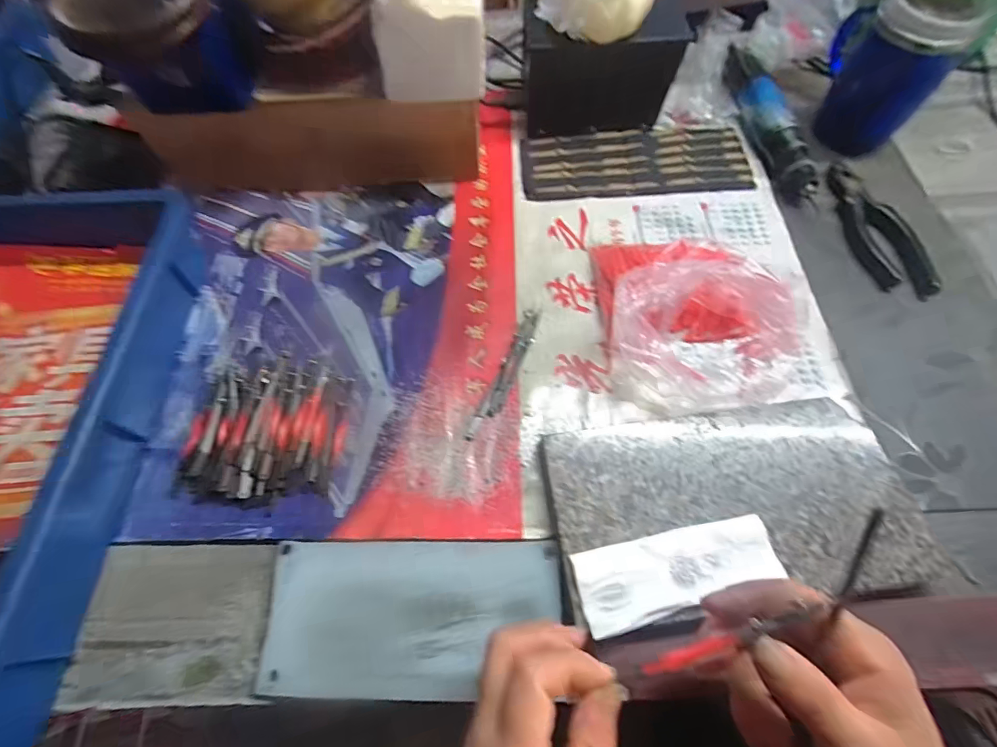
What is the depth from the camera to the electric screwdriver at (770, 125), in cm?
48.8
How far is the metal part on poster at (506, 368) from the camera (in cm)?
38.7
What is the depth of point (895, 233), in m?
0.423
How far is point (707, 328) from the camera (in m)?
0.346
